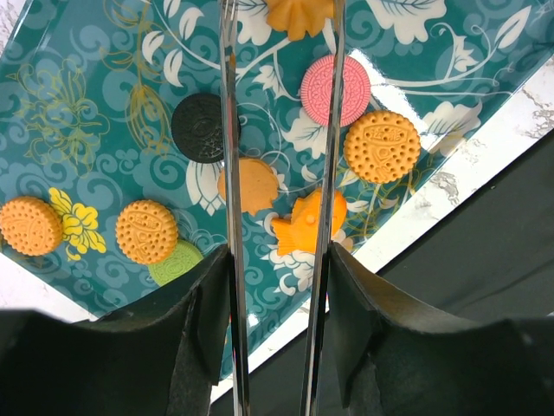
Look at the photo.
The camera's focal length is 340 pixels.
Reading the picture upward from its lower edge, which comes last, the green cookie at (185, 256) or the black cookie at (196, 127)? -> the black cookie
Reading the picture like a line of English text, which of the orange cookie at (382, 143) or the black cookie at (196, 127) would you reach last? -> the orange cookie
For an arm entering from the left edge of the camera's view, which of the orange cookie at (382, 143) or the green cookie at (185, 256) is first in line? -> the green cookie
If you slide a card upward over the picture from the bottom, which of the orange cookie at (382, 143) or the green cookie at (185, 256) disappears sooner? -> the green cookie
